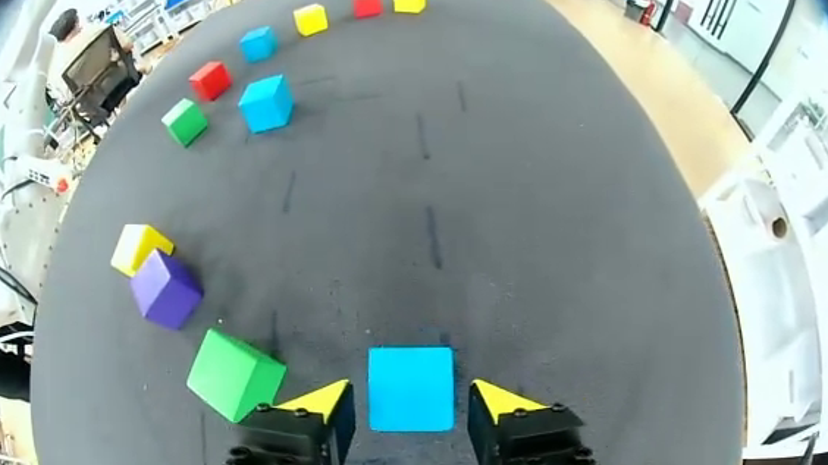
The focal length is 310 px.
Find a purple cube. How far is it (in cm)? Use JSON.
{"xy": [168, 289], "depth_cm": 11.9}
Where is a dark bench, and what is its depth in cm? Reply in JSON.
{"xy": [560, 210], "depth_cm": 16.4}
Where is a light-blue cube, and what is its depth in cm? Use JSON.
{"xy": [411, 374], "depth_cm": 10.4}
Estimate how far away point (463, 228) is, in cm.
16.0
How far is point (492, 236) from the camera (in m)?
0.158
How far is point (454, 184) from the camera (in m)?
0.171
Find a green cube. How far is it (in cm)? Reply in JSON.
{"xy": [237, 374], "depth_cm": 10.2}
